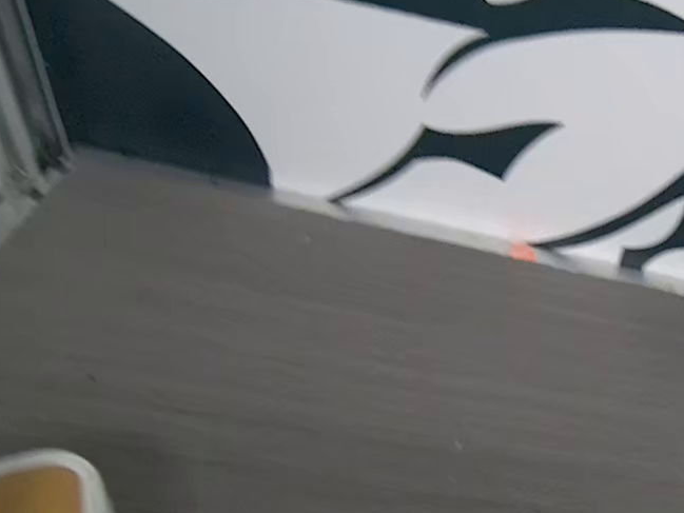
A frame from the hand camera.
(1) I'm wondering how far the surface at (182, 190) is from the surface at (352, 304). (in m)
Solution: About 0.144 m
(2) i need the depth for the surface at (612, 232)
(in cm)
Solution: About 51.1 cm
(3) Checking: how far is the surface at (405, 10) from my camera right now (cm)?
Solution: About 47.4 cm
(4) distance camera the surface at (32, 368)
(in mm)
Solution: About 434 mm
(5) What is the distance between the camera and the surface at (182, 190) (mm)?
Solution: About 542 mm
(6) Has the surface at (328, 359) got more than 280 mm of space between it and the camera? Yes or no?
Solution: Yes
